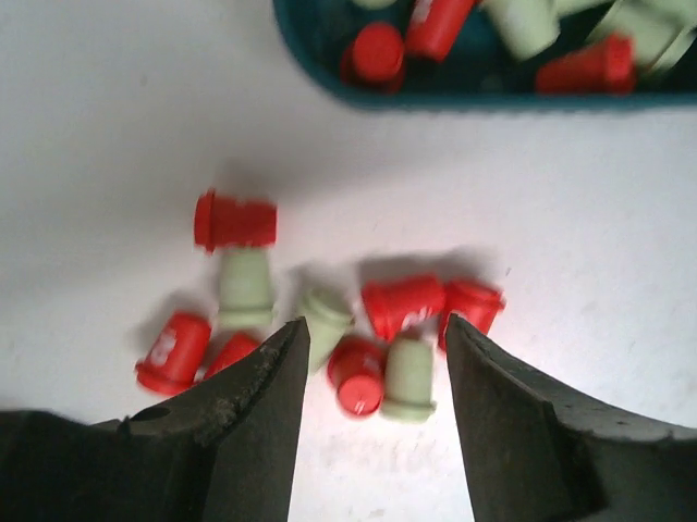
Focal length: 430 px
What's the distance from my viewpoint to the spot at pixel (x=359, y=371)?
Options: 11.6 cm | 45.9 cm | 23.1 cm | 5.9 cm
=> 23.1 cm
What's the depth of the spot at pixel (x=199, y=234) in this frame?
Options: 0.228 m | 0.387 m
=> 0.228 m
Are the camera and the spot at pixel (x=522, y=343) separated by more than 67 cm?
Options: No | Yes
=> No
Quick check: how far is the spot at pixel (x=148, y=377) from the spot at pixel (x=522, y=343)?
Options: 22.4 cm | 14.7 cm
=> 22.4 cm
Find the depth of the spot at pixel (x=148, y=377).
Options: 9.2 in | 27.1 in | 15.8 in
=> 9.2 in
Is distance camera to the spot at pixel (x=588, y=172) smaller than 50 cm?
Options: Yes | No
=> Yes
